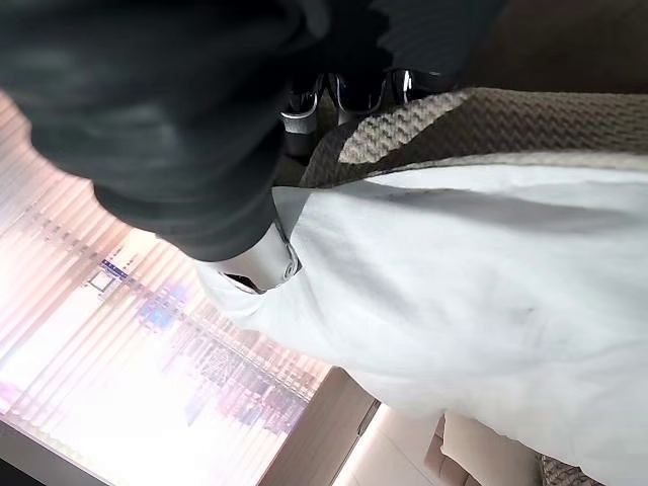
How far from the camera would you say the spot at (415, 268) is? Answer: 3.9 inches
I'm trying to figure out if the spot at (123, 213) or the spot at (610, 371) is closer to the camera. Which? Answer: the spot at (123, 213)
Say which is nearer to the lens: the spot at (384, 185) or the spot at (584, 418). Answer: the spot at (384, 185)
